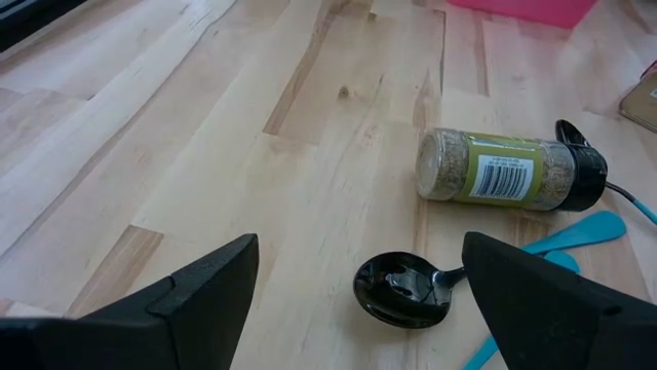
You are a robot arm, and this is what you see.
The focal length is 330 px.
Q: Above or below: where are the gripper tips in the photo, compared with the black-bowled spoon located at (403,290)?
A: above
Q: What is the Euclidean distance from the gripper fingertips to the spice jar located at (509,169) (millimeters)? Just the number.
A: 127
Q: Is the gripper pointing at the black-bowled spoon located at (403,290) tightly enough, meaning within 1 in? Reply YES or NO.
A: NO
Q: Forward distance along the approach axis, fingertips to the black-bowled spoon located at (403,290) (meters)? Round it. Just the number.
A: 0.03
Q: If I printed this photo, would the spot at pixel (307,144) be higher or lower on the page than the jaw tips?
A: higher
